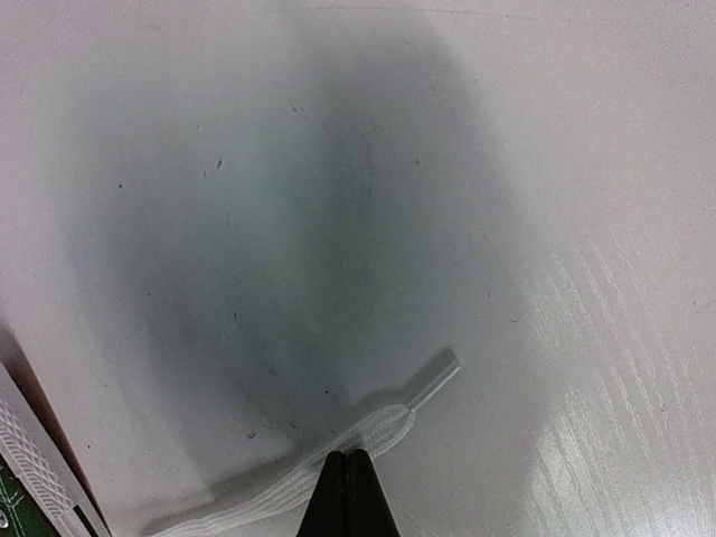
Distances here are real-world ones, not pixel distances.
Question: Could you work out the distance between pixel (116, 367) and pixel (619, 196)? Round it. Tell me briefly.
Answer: ~16 cm

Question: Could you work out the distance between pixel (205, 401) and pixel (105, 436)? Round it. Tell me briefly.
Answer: ~6 cm

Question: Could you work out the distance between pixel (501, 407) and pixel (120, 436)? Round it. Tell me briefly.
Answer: ~13 cm

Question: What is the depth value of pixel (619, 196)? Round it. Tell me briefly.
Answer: That's 7 cm.

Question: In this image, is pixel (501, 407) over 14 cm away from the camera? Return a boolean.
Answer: false

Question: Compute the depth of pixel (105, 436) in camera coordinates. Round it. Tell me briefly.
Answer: Estimated at 12 cm.

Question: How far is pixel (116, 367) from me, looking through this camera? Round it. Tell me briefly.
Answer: Its depth is about 12 cm.

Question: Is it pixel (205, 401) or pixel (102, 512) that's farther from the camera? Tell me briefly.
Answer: Pixel (102, 512) is the more distant one.

